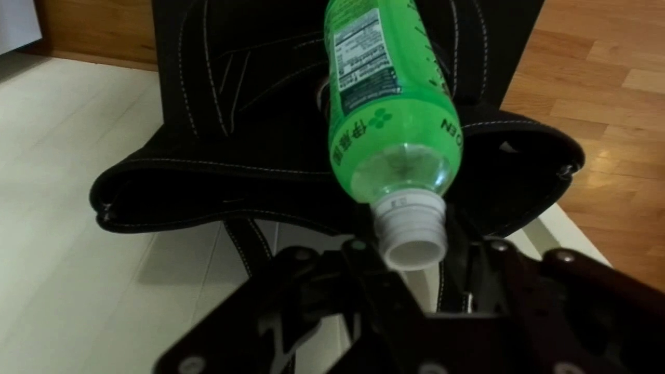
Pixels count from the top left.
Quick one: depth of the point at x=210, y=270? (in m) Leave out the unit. 0.496
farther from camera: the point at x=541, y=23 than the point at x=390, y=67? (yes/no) Yes.
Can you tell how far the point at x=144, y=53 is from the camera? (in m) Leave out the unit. 1.003
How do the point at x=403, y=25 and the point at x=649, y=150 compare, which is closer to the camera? point at x=403, y=25
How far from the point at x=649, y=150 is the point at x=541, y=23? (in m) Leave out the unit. 0.615
